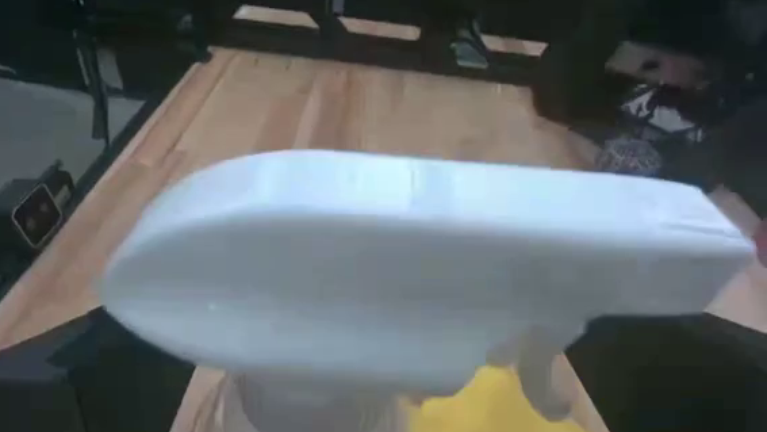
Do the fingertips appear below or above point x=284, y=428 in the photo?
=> In the photo, the fingertips are above point x=284, y=428.
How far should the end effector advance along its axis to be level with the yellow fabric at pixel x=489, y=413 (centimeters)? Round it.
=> Estimated 12 centimeters.
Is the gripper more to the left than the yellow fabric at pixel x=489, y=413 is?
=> Yes
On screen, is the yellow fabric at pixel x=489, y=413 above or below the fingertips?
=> The yellow fabric at pixel x=489, y=413 appears below the fingertips in the frame.
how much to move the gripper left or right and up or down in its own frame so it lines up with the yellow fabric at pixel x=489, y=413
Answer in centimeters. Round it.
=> It's 9 centimeters right and 17 centimeters down in the gripper's frame.
